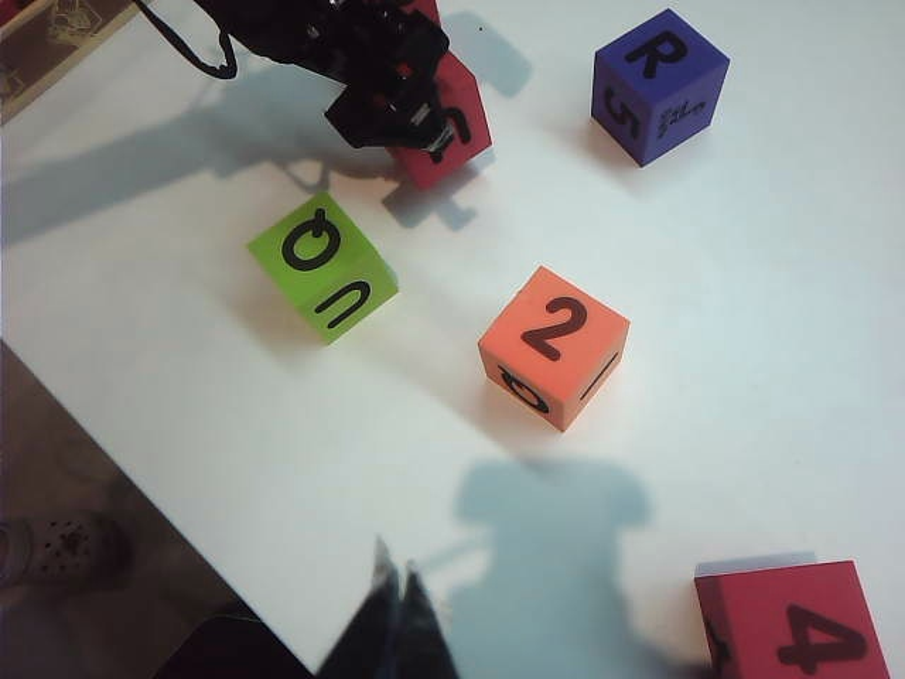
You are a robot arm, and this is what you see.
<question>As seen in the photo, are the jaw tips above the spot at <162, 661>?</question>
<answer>yes</answer>
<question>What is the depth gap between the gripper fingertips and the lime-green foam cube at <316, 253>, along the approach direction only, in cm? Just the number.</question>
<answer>24.0</answer>
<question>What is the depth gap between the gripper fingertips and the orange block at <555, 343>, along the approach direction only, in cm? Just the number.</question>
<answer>18.8</answer>
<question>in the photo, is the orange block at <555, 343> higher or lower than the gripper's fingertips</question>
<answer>higher</answer>
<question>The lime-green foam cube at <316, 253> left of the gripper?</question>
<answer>yes</answer>
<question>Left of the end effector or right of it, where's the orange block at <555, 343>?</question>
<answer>right</answer>
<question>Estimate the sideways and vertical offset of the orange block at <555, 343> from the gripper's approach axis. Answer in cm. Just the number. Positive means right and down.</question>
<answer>(4.8, 7.4)</answer>
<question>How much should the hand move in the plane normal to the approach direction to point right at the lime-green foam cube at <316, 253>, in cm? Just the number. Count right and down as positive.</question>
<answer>(-7.1, 5.4)</answer>
